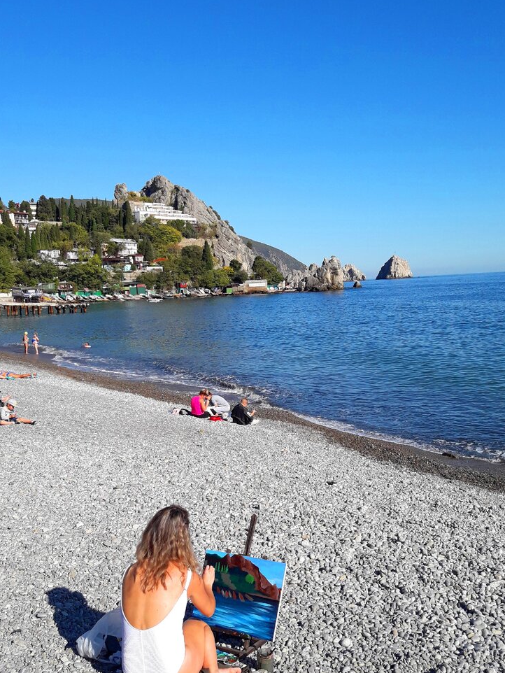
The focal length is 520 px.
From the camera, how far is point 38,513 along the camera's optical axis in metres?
8.66

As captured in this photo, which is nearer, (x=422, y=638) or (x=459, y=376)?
(x=422, y=638)

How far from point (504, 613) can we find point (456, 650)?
3.55 ft

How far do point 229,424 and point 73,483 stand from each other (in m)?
7.18

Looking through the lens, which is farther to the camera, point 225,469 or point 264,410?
point 264,410

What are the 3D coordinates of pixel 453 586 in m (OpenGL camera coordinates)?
(2.58, -3.22, -6.72)

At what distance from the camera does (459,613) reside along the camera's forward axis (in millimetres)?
6107

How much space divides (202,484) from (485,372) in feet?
68.6

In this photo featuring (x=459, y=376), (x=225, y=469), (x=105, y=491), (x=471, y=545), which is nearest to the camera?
(x=471, y=545)

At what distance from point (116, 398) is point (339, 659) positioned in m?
17.6

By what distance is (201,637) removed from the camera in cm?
452

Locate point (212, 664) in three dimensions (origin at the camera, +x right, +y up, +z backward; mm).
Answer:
(-350, -2902, -4567)

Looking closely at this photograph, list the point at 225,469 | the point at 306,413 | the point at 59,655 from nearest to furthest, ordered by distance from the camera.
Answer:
1. the point at 59,655
2. the point at 225,469
3. the point at 306,413

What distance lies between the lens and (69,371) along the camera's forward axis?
31277 mm

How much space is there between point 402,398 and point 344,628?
17.1 m

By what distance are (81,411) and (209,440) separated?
5.73 metres

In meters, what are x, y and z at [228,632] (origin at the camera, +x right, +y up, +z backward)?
(-0.24, -2.96, -5.18)

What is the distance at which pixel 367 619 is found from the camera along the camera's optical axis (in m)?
5.92

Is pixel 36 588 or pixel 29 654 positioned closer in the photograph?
pixel 29 654

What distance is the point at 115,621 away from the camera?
5.04 meters

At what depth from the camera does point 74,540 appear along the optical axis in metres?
7.70

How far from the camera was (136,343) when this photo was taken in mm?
45461

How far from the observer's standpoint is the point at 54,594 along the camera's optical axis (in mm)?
6260
